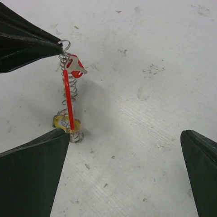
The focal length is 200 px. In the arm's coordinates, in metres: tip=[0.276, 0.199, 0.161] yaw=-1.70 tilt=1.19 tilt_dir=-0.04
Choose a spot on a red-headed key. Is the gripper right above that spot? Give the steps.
Red-headed key: at (75, 68)
Going straight down, the gripper lands at: (150, 151)
Offset right in the image ≈ -0.098 m
Offset up in the image ≈ 0.117 m
Image right, in the arm's axes = (cos(yaw), sin(yaw)) = (cos(-1.70), sin(-1.70)) = (-0.129, -0.992)
Image up, in the arm's axes = (-sin(yaw), cos(yaw)) = (0.992, -0.129)
Move = offset right * image right + offset up * image up = -0.098 * (-0.129, -0.992) + 0.117 * (0.992, -0.129) = (0.129, 0.082) m
Target = tip + move = (0.276, 0.199) + (0.129, 0.082) = (0.405, 0.281) m
Distance to move = sqrt(0.129^2 + 0.082^2) = 0.153 m
Lined up (within 0.02 m)? 0.153 >= 0.02, so no
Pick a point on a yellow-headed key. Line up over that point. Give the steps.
Yellow-headed key: at (60, 121)
Going straight down, the gripper lands at: (150, 151)
Offset right in the image ≈ -0.156 m
Offset up in the image ≈ 0.055 m
Image right, in the arm's axes = (cos(yaw), sin(yaw)) = (cos(-1.70), sin(-1.70)) = (-0.129, -0.992)
Image up, in the arm's axes = (-sin(yaw), cos(yaw)) = (0.992, -0.129)
Move = offset right * image right + offset up * image up = -0.156 * (-0.129, -0.992) + 0.055 * (0.992, -0.129) = (0.075, 0.148) m
Target = tip + move = (0.276, 0.199) + (0.075, 0.148) = (0.351, 0.347) m
Distance to move = sqrt(0.075^2 + 0.148^2) = 0.166 m
Lined up before the move (within 0.02 m)? 0.166 >= 0.02, so no
